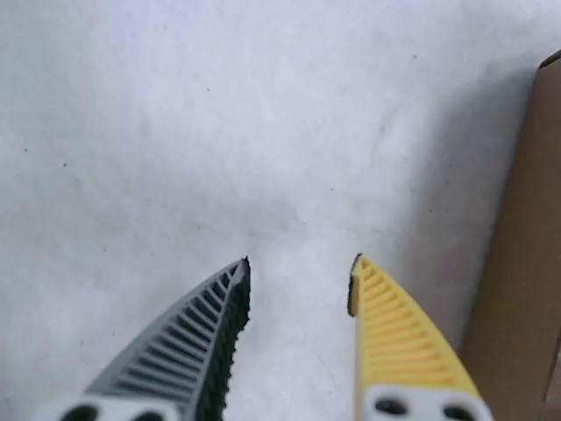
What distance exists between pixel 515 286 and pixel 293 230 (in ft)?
0.25

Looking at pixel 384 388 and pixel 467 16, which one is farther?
pixel 467 16

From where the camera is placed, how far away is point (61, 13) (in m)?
0.16

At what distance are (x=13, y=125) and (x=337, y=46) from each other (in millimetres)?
131

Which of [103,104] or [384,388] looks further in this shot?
[103,104]

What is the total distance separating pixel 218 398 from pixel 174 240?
7.9cm

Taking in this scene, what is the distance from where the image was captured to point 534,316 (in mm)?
112

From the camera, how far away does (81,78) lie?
15.6 cm

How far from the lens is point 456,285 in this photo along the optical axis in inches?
5.99

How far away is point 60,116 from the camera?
156mm

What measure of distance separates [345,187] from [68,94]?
0.11 meters

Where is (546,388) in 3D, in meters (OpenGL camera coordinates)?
(0.068, -0.045, -0.100)

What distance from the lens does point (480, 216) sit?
0.15 m

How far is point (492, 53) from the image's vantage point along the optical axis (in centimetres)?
15.3

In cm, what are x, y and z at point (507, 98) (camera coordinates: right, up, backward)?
(8.7, 4.4, -15.2)

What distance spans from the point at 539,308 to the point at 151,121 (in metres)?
0.14

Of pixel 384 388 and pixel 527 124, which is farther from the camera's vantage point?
pixel 527 124

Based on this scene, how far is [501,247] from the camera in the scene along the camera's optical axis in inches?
5.55

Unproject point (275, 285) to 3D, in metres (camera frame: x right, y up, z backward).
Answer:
(-0.002, -0.028, -0.153)

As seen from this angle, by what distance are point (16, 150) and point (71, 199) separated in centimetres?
2.9

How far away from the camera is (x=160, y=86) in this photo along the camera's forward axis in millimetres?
155
